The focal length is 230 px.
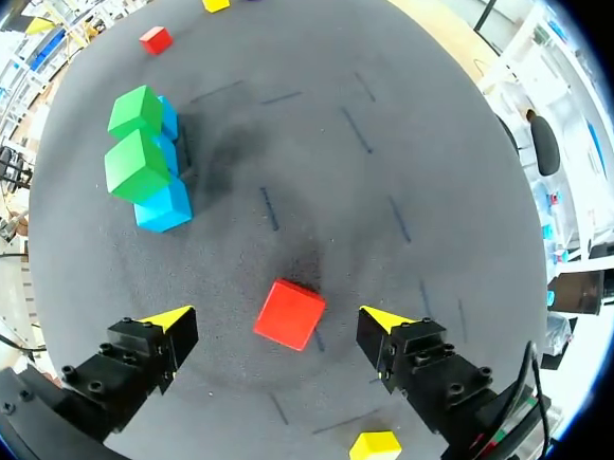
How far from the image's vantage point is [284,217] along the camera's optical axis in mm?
148

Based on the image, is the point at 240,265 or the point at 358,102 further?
the point at 358,102

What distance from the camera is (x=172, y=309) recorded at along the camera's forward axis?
0.444 ft

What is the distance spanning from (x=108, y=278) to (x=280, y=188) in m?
0.170

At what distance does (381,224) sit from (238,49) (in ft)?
0.734

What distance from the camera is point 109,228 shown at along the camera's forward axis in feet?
0.460

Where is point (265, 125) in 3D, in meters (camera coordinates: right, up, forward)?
(-0.031, 0.081, 0.157)

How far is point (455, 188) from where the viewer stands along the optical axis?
157mm

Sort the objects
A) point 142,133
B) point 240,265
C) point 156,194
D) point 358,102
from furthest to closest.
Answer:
1. point 358,102
2. point 240,265
3. point 156,194
4. point 142,133

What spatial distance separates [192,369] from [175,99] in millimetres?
239

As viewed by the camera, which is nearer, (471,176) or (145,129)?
(145,129)

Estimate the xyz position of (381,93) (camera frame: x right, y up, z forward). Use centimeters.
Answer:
(7.0, 12.2, 16.6)

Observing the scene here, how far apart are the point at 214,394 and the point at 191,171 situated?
177mm

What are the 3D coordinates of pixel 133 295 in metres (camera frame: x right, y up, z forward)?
(-0.138, -0.054, 0.134)

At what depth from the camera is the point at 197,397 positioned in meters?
0.126

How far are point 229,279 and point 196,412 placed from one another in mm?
129

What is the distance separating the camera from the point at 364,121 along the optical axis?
16.1 cm

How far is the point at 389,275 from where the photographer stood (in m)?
0.145

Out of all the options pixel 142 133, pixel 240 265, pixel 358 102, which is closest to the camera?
pixel 142 133

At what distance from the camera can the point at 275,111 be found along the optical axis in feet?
0.522

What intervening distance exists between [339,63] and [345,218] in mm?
153

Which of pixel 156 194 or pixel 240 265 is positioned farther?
pixel 240 265

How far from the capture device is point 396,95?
0.167 meters
